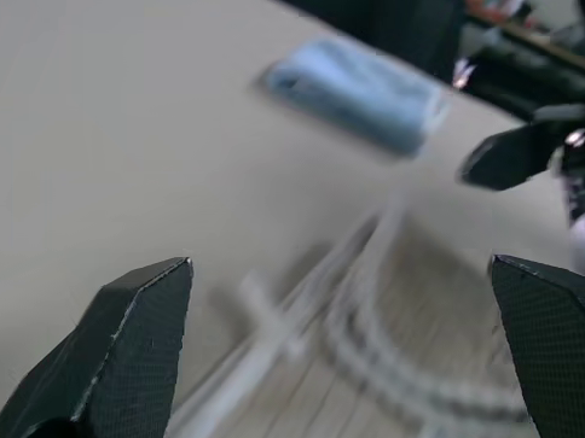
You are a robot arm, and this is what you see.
Prompt: Compute the depth of pixel (446, 267) in camera coordinates.
Response: The camera is 11.7 inches from pixel (446, 267).

Prompt: For this image, determine the depth of pixel (514, 136).
Response: 9.5 inches, roughly.

Prompt: Pixel (361, 350) is less than 4 inches from camera, true? (Y/N)
Response: N

Prompt: is pixel (200, 404) more distant from the lens than pixel (447, 286)
(Y/N)
Response: N

Prompt: What is the distance between pixel (514, 136) and pixel (361, 350), measured point to point?
Response: Estimated: 5.3 inches.

Prompt: Guess how far pixel (167, 282) is from the lens.
Response: Roughly 3.5 inches from the viewpoint.

Prompt: the depth at pixel (115, 346)?
Response: 2.5 inches, roughly.

Prompt: Let me check the distance from pixel (447, 286) to pixel (200, 404).
Response: Close to 6.7 inches.

